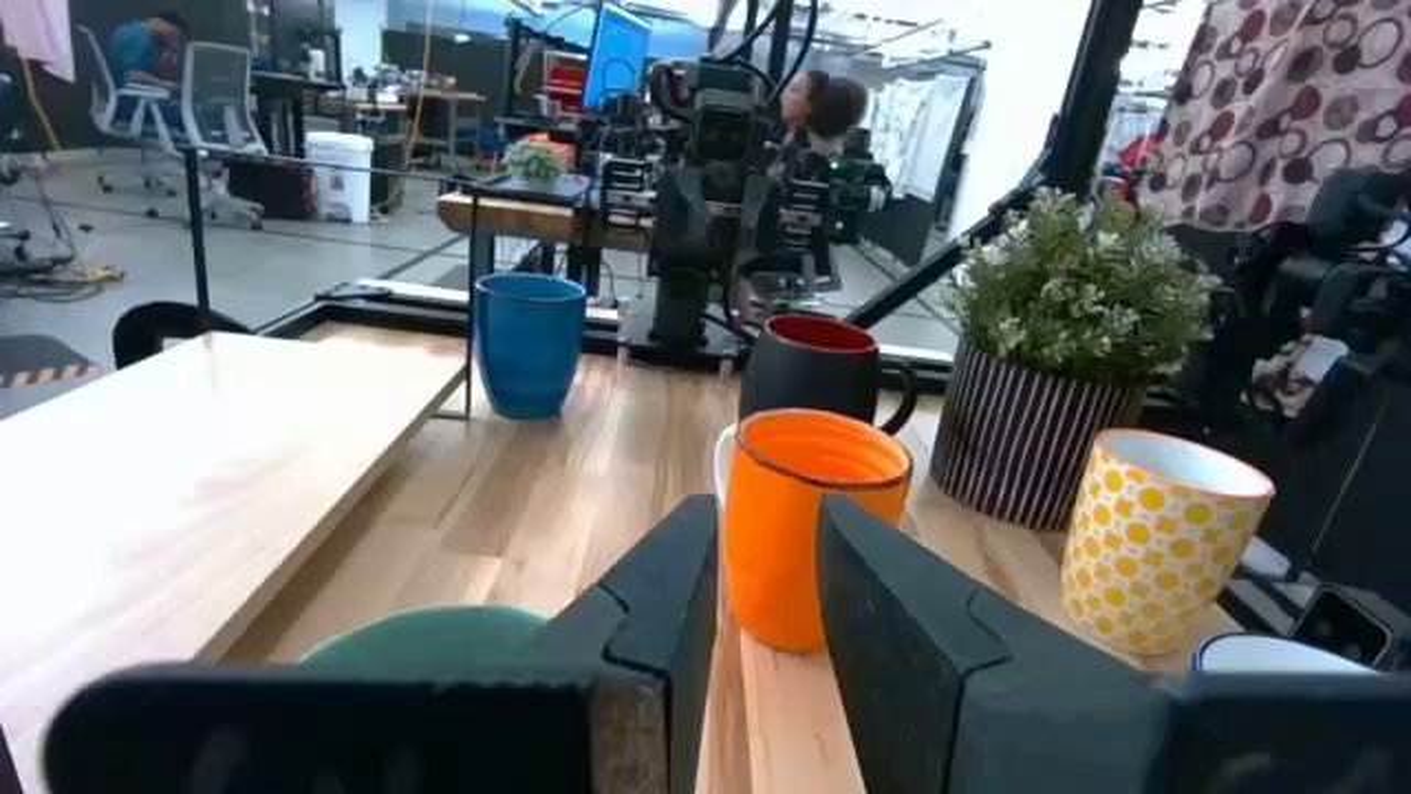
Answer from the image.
Question: If the photo were rotated 90 degrees counterclockwise, would the orange mug at (841,451) appear above or below the blue mug at (532,305)?
Answer: above

Question: Rotate this picture by 180°. Which side is the orange mug at (841,451) on relative to the blue mug at (532,305), left or right?
Answer: left

